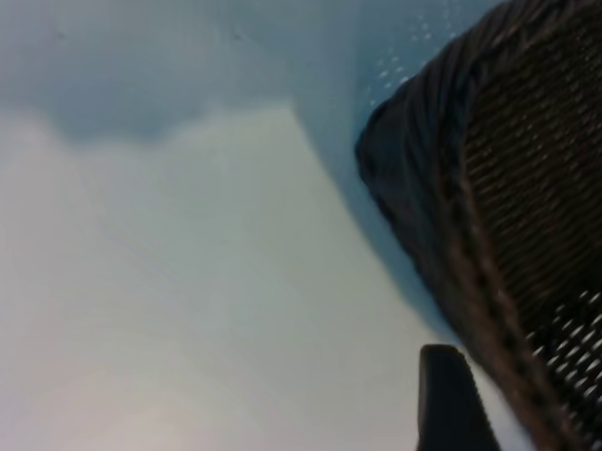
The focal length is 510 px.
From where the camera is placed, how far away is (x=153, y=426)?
0.226m

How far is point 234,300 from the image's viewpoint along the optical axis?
233 mm

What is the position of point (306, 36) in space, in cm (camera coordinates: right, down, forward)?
(0.2, -8.4, 22.7)

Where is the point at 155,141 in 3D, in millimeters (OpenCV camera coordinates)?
(-59, -34, 210)

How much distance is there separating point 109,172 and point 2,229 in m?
0.042

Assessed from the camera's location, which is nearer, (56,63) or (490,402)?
(56,63)

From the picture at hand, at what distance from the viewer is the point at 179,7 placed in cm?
20.6

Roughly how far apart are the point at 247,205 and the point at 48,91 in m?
0.089

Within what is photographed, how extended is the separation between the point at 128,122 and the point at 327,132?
0.087 m

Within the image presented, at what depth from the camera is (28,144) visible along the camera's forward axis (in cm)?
19.3

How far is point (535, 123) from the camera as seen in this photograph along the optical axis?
0.924 feet

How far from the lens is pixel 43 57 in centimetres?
19.1

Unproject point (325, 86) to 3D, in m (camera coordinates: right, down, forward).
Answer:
(0.011, -0.064, 0.233)

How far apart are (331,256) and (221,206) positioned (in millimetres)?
59

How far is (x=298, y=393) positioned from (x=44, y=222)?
0.136 m

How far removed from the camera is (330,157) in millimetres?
240

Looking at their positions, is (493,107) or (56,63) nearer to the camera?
(56,63)

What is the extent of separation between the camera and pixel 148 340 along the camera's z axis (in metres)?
0.221

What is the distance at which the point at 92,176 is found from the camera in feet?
0.666

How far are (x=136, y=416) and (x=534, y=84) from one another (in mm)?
258
